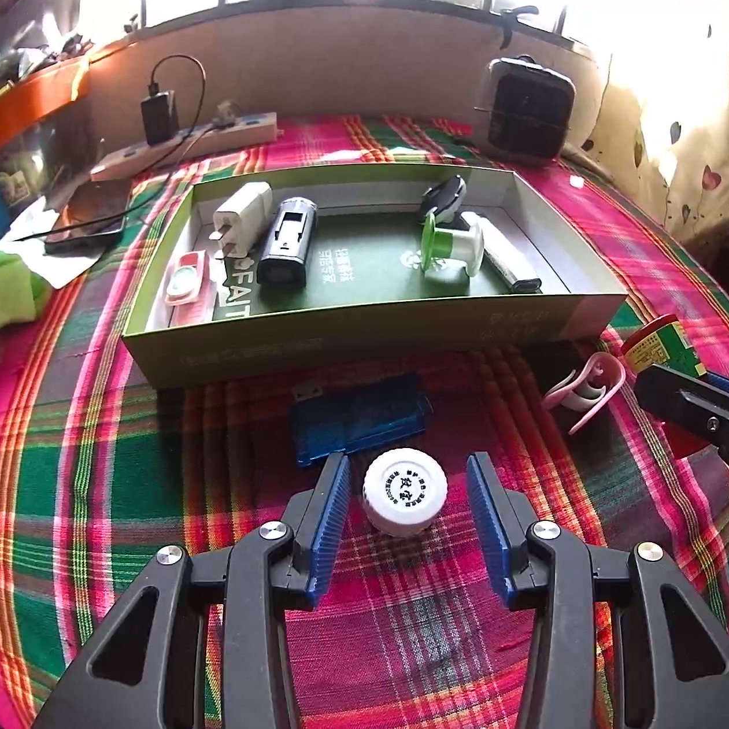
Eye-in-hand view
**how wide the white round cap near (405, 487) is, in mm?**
around 26 millimeters

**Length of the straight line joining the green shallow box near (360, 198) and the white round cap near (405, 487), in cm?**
around 20.4 centimeters

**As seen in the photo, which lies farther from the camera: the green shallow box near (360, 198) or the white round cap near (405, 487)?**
the green shallow box

